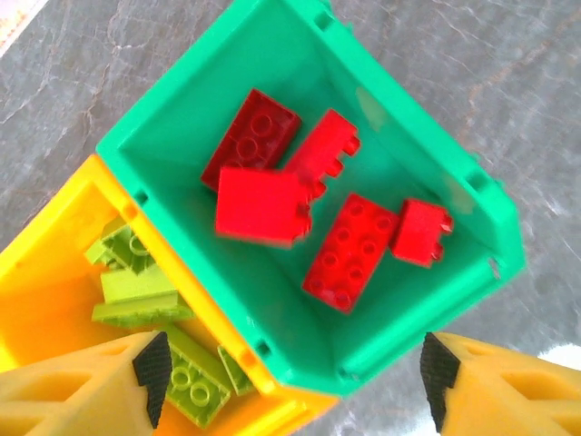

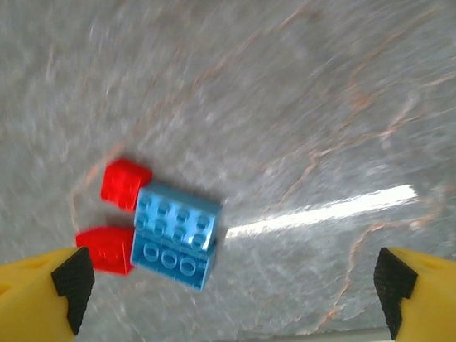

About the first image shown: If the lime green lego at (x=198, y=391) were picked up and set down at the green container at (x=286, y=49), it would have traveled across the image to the right.
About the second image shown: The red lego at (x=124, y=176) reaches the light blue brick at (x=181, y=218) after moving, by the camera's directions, 46 millimeters to the right, 30 millimeters down and 7 millimeters back.
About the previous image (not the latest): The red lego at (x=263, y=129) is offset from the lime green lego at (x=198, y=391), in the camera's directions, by 44 millimeters to the right, 164 millimeters up and 21 millimeters back.
